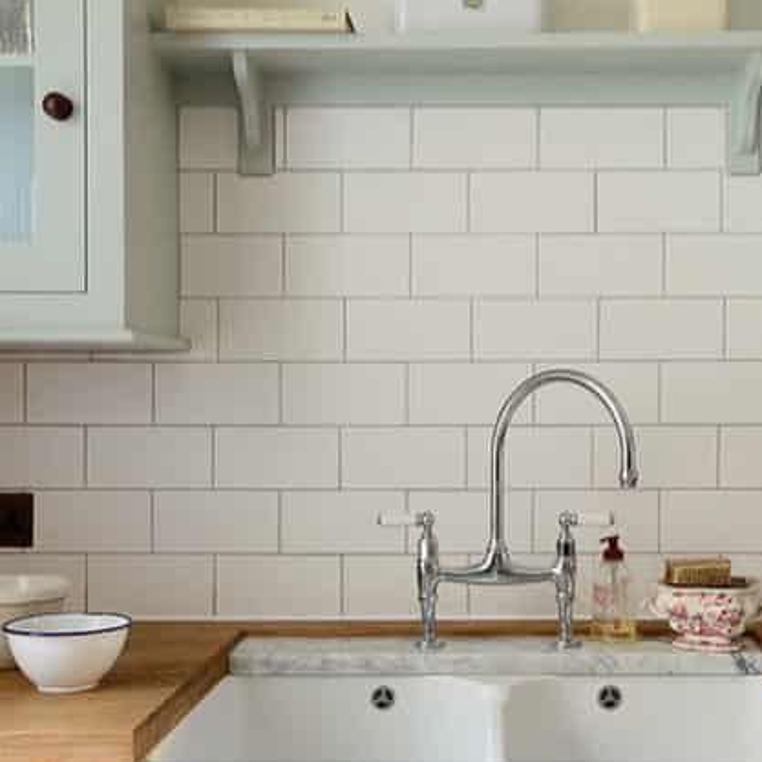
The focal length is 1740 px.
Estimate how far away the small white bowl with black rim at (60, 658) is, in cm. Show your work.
Endpoints: (5, 635), (129, 635)
True span ≈ 14.1 cm
Apparent span = 129 - 5 = 124 px
Distance from the camera = focal length * true span / apparent span = 1740 * 14.1 / 124 = 197.9 cm
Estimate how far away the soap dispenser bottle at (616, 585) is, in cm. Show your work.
Endpoints: (613, 531), (613, 640)
True span ≈ 15.0 cm
Apparent span = 640 - 531 = 109 px
Distance from the camera = focal length * true span / apparent span = 1740 * 15.0 / 109 = 239.4 cm
